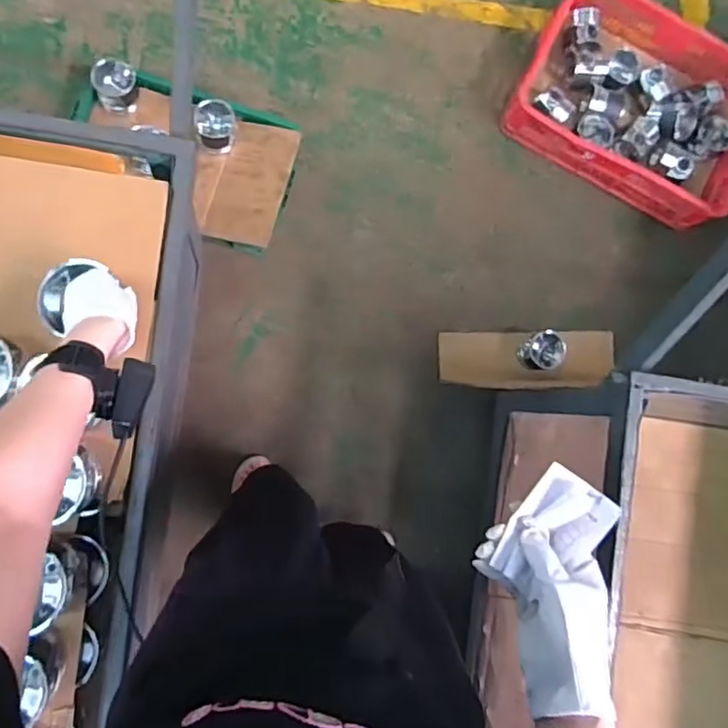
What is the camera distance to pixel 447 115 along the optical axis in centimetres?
153.1

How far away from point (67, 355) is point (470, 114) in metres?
1.336

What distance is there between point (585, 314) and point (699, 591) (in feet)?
2.379

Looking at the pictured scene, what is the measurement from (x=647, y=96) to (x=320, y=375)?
1.104 m

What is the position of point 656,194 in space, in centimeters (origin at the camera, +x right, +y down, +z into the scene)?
(74.5, -43.7, 152.6)

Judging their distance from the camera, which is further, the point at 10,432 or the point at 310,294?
the point at 310,294

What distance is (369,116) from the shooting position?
1.494m

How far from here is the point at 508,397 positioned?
4.005ft

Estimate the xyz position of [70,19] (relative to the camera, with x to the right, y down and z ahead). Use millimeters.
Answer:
(-726, -852, 1365)

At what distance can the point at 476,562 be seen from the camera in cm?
48.6

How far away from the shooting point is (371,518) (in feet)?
4.777

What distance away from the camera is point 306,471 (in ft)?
4.713

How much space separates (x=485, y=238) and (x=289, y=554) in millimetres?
1171

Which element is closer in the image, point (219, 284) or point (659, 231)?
point (219, 284)

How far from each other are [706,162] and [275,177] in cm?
113.4

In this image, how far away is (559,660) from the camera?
0.422 metres

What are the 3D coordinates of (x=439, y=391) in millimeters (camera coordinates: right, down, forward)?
(185, 68, 1467)

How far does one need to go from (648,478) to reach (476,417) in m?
0.397

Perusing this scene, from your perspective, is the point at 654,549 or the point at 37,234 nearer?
the point at 37,234

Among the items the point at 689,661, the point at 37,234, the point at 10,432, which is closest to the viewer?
the point at 10,432

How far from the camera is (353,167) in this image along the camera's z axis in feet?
4.913

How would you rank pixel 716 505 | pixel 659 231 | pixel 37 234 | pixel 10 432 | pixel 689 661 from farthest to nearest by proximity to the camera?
1. pixel 659 231
2. pixel 716 505
3. pixel 689 661
4. pixel 37 234
5. pixel 10 432

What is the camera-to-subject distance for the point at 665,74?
1.501m
